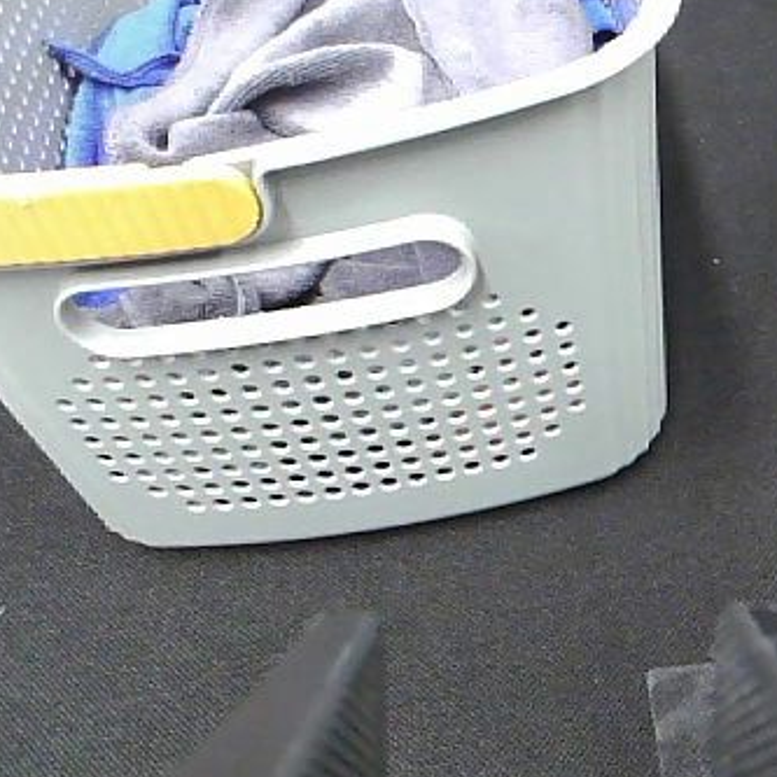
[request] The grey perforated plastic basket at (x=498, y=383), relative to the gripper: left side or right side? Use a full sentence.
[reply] With the gripper as reference, the grey perforated plastic basket at (x=498, y=383) sits to the left.
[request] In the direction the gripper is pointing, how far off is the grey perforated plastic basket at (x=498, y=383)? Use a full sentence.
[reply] Projected onto the approach axis, the distance from the fingertips to the grey perforated plastic basket at (x=498, y=383) comes to 25.5 cm.
